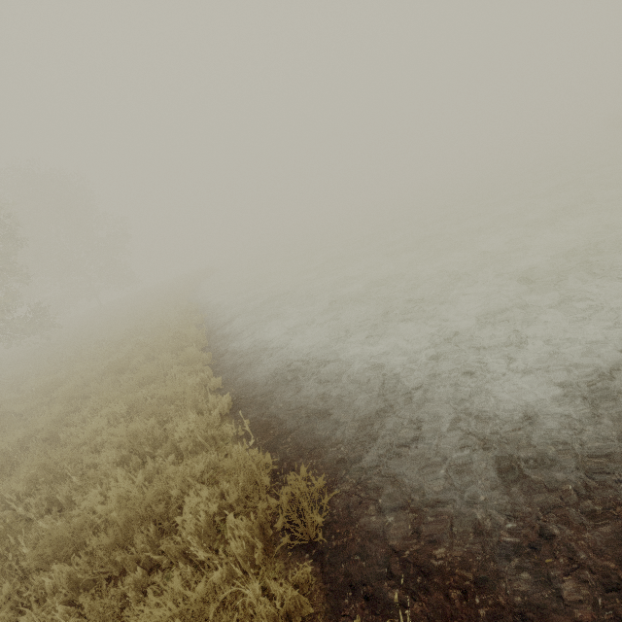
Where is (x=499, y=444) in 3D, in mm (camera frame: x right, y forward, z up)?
(2044, 3381, -1453)

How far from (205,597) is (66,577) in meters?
1.81

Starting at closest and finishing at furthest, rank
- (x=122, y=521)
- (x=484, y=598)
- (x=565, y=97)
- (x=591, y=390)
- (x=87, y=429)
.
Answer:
1. (x=484, y=598)
2. (x=122, y=521)
3. (x=591, y=390)
4. (x=87, y=429)
5. (x=565, y=97)

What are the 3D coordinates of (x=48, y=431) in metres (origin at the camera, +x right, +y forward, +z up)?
(-5.86, 6.94, -2.70)

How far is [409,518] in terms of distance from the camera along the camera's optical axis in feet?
9.64

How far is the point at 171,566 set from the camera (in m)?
3.29

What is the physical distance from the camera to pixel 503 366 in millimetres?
4570

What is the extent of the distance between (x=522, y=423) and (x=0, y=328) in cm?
2521

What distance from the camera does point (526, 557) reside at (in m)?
2.38

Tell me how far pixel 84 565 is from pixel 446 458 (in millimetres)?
3947

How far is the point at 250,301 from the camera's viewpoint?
1452cm

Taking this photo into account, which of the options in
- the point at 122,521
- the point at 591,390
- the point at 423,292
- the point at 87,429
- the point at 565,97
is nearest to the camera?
the point at 122,521

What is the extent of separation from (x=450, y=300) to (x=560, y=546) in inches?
224

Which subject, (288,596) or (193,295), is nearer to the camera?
(288,596)

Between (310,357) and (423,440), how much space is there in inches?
138

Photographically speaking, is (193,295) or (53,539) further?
(193,295)

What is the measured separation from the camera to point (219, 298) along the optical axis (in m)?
18.0

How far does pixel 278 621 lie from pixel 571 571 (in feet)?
7.10

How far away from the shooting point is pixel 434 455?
352 centimetres

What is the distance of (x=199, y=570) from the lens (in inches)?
124

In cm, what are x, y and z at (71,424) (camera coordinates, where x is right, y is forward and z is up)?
(-545, 708, -258)

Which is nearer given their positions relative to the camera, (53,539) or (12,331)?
(53,539)

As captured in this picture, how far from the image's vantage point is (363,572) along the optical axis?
2.64 meters
